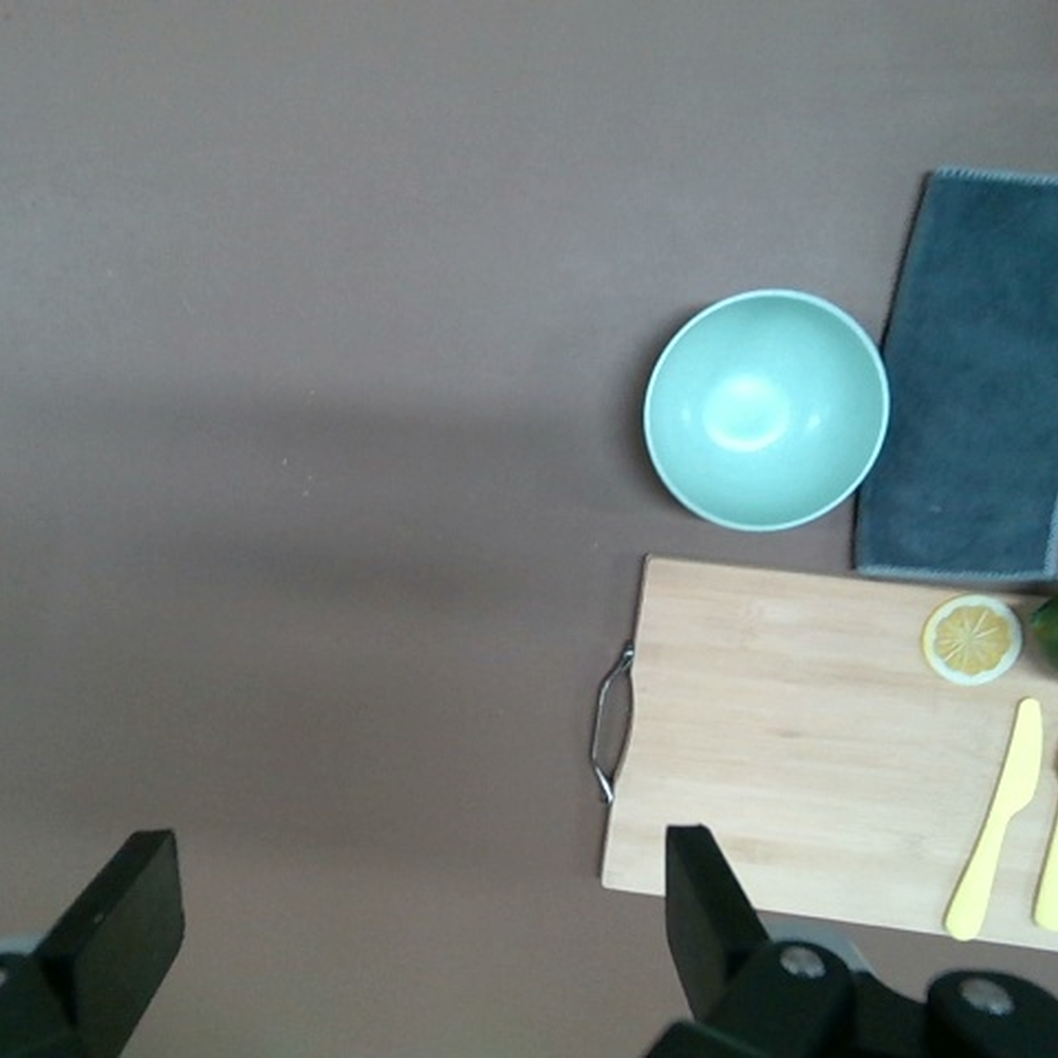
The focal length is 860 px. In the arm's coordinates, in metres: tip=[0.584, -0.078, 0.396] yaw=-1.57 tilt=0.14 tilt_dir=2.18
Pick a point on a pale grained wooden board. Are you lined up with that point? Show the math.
Pale grained wooden board: pixel (796, 728)
Going straight down, the gripper lands at: (528, 505)
Error right in the picture ≈ 0.174 m
Error up in the picture ≈ -0.144 m
Picture right, in the arm's axes = (cos(yaw), sin(yaw)) = (cos(-1.57), sin(-1.57)) = (0.001, -1.000)
Picture up, in the arm's axes = (-sin(yaw), cos(yaw)) = (1.000, 0.001)
Move = error right × picture right + error up × picture up = 0.174 × (0.001, -1.000) + (-0.144) × (1.000, 0.001) = (-0.144, -0.174) m
Goal = tip + move = (0.584, -0.078) + (-0.144, -0.174) = (0.440, -0.252) m
Length of the move = √((-0.144)² + (-0.174)²) = 0.226 m
Lined up (within 0.02 m)? 0.226 ≥ 0.02, so no
